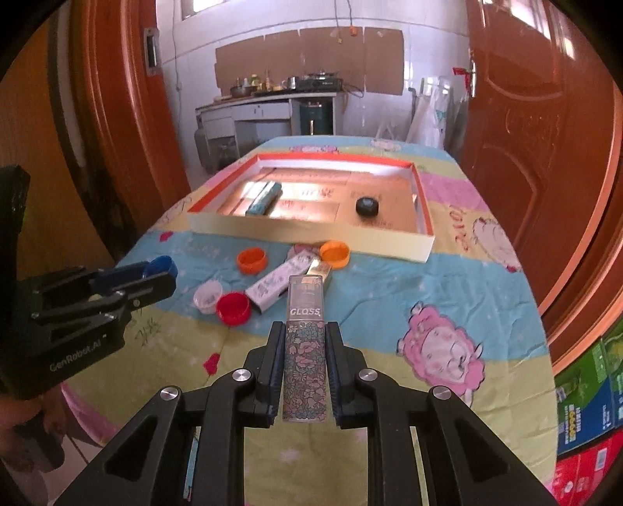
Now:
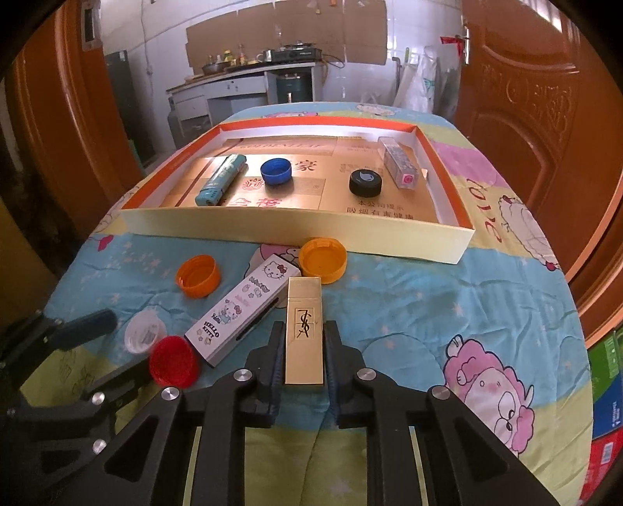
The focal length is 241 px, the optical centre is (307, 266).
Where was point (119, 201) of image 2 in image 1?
[174, 206]
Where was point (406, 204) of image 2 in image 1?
[395, 222]
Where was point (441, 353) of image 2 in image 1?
[407, 312]
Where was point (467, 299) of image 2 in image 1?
[429, 282]
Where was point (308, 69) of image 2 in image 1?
[330, 98]
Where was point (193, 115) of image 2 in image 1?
[220, 134]
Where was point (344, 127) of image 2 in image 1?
[356, 163]
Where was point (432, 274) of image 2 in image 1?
[406, 266]
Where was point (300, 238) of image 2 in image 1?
[320, 240]
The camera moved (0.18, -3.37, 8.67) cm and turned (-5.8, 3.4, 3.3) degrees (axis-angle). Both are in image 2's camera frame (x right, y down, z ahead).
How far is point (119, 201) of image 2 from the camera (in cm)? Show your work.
In image 1: (174, 206)
Lens distortion: too large to triangulate
Depth by eye ≈ 24.9 cm
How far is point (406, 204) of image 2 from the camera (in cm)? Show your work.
In image 1: (395, 222)
Lens distortion: too large to triangulate
Depth by eye ≈ 19.4 cm
